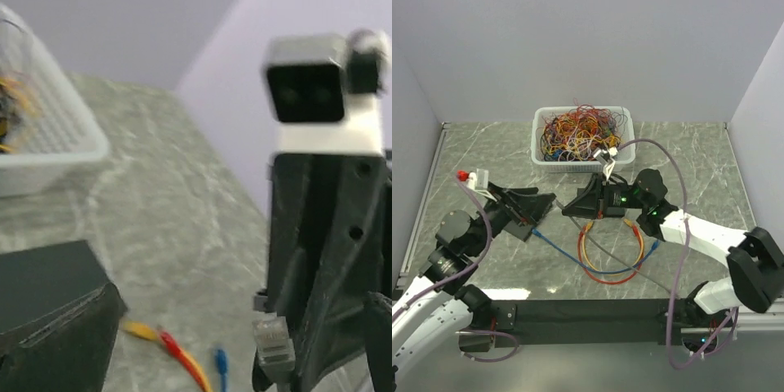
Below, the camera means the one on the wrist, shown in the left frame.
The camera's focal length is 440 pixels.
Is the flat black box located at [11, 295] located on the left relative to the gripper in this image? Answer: Yes
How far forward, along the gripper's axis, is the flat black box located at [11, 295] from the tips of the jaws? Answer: 5 in
